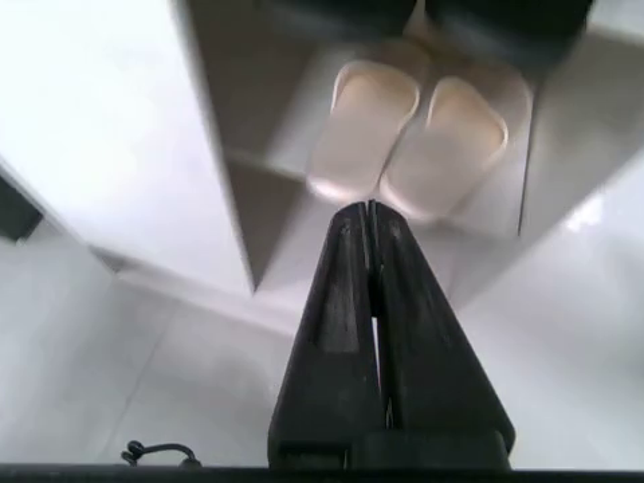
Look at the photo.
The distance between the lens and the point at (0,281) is 80.8 cm.
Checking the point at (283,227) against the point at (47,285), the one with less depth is the point at (283,227).
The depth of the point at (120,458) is 68.7 cm.
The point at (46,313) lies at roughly 78.5 cm from the camera.
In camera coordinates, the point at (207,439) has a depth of 69.2 cm.
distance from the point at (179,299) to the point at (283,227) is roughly 24.8 cm
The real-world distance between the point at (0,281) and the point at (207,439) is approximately 48.4 cm.
